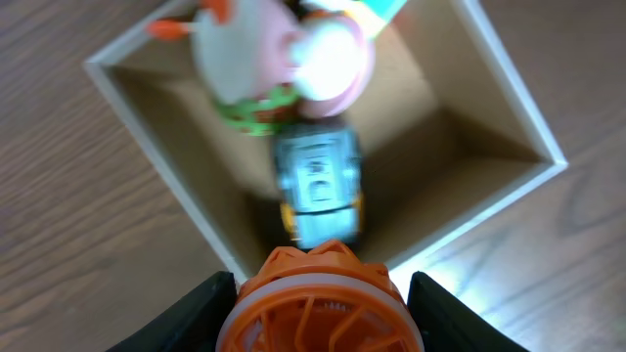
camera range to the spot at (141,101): 7.5 inches.
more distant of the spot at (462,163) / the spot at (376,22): The spot at (462,163).
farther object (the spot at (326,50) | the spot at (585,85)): The spot at (585,85).
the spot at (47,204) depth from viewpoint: 10.9 inches.
